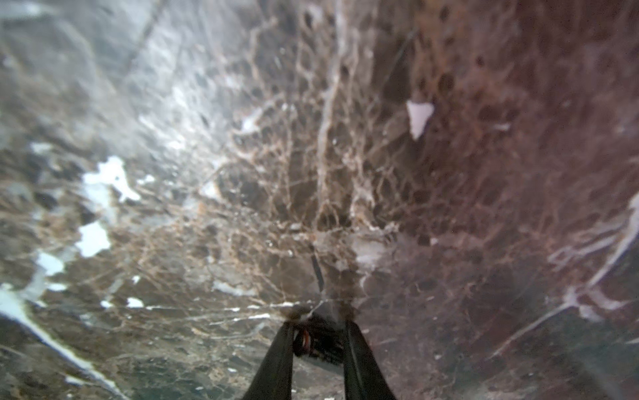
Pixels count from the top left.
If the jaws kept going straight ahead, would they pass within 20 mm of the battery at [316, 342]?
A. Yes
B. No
A.
